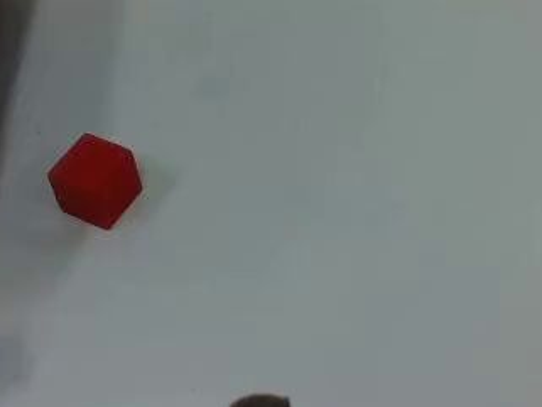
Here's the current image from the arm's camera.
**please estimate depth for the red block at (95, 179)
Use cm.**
It's 47.9cm away.

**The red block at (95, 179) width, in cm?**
3.8cm

